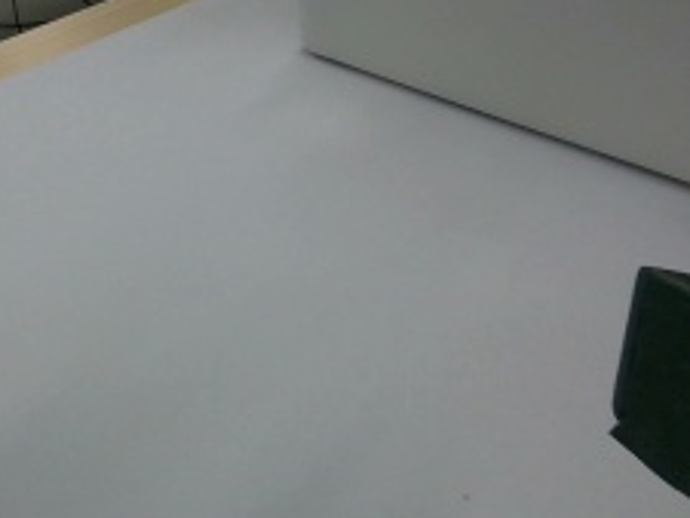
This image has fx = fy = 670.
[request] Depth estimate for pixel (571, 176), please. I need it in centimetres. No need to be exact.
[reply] 37 centimetres
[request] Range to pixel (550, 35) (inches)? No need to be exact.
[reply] 14 inches
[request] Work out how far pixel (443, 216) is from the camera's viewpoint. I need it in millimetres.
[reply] 330 millimetres
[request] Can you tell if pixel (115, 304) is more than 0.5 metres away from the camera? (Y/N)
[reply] N
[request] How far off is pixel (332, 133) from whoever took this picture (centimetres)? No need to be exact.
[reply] 38 centimetres
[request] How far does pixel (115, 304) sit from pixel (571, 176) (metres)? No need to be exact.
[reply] 0.24 metres
